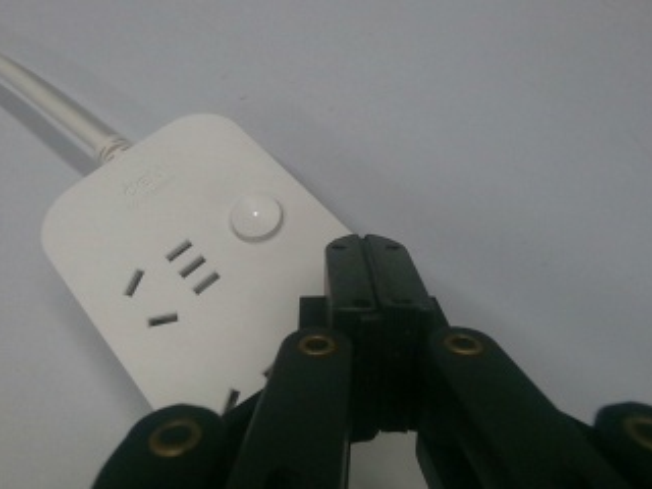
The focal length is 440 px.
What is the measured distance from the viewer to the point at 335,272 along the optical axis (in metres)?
0.086

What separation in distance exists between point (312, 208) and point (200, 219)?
3.2 cm

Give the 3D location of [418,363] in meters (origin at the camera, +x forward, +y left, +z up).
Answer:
(0.074, -0.015, -0.020)

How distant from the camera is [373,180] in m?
0.167

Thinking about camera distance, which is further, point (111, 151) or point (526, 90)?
point (526, 90)

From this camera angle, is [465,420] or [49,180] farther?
[49,180]

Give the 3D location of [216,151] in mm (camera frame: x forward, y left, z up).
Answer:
(134, 33, 28)

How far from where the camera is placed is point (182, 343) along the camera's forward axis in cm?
10.9

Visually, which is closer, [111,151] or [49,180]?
[111,151]

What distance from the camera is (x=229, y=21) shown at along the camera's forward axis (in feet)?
0.667

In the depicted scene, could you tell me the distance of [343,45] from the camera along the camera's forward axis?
0.197m

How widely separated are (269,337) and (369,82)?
0.409ft

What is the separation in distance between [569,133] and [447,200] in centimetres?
6.1

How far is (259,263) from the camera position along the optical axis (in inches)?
4.66

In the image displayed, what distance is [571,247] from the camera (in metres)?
0.156

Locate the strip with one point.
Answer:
(172, 276)

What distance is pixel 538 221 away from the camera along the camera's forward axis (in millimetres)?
160

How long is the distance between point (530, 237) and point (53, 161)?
7.12 inches
